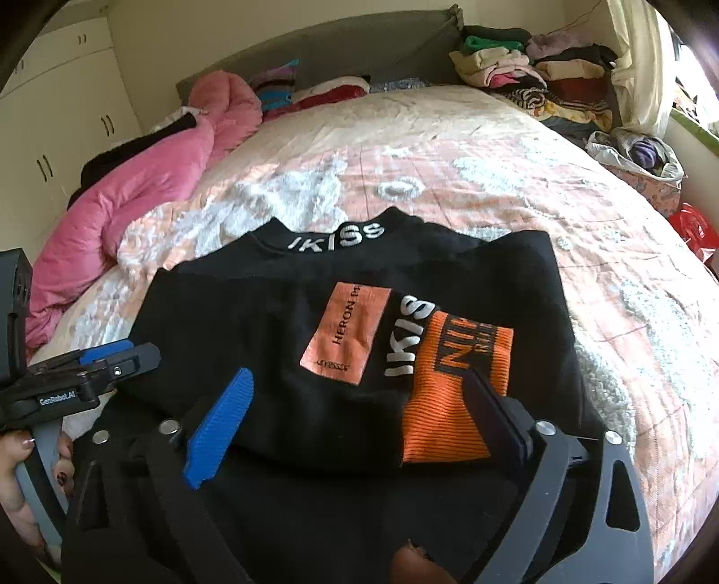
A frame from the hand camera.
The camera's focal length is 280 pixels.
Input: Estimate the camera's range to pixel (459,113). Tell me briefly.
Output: Around 63.9 cm.
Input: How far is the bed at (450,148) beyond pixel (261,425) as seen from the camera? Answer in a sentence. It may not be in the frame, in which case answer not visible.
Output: That's about 29.2 cm.
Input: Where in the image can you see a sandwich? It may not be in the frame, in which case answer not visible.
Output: not visible
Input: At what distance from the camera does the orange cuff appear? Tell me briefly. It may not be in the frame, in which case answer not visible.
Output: Roughly 12.3 cm.
